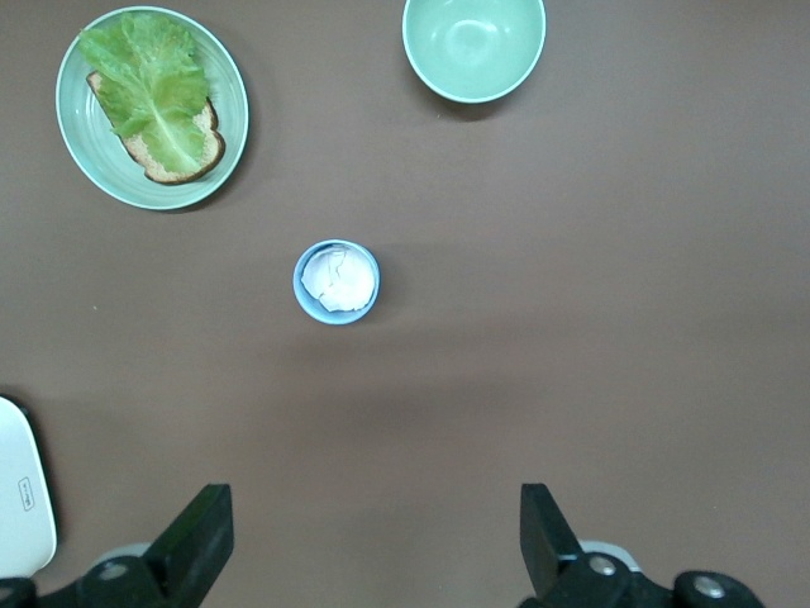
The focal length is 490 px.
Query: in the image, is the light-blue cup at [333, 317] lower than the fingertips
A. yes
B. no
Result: B. no
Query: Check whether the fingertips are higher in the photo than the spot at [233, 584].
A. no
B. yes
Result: B. yes
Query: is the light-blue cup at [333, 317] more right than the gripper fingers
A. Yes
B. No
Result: B. No
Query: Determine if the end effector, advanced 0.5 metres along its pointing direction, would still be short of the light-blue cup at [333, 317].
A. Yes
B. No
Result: B. No
